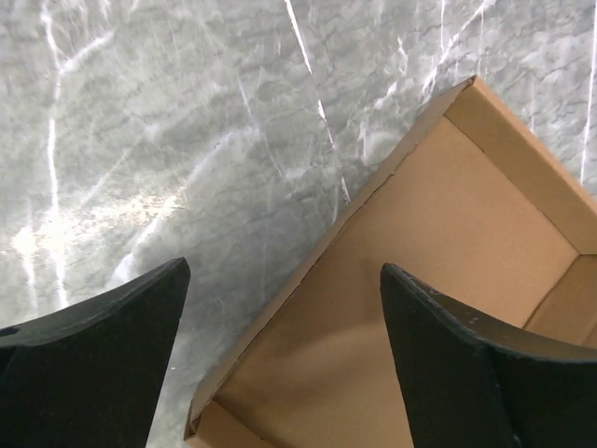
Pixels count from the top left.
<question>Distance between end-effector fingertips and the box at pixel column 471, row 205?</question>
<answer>Roughly 4.8 in</answer>
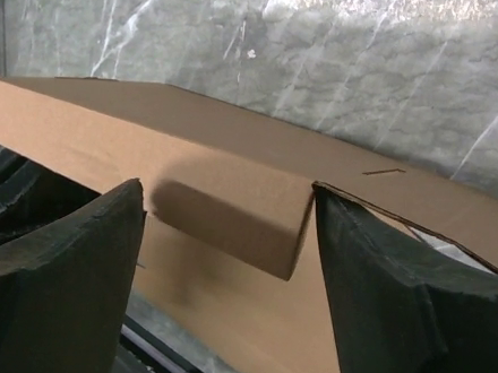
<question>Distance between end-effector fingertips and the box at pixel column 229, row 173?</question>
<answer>Roughly 0.3 in</answer>
